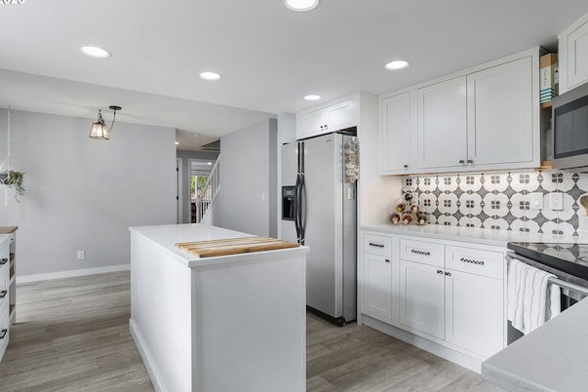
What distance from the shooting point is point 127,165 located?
207 inches

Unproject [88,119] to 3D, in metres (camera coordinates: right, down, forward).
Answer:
(-3.05, -1.13, 4.96)

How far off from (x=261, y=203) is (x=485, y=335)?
137 inches

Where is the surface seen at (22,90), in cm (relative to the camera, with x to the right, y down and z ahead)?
(-290, -113, 358)

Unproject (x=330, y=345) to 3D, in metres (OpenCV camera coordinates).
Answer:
(0.29, 1.22, 2.72)

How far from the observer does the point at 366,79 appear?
2.89m

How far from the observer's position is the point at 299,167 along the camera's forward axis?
3.57m

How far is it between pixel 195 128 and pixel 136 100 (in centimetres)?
164

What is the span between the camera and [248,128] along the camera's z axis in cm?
557

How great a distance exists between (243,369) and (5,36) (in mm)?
2487

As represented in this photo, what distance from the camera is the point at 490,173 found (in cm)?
276

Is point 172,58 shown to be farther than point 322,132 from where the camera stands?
No

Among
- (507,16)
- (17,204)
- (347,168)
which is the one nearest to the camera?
(507,16)

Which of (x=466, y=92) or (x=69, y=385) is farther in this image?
(x=466, y=92)

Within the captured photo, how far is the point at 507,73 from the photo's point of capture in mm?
2378

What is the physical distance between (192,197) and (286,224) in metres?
6.64

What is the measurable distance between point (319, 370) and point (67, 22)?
2.70m

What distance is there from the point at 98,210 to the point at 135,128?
4.56 feet

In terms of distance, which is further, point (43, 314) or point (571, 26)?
point (43, 314)

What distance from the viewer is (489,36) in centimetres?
211

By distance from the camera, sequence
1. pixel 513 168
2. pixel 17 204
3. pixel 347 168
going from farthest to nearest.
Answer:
pixel 17 204 > pixel 347 168 > pixel 513 168

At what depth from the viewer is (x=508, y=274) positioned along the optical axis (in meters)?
2.08

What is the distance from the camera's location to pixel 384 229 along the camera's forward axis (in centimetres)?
293
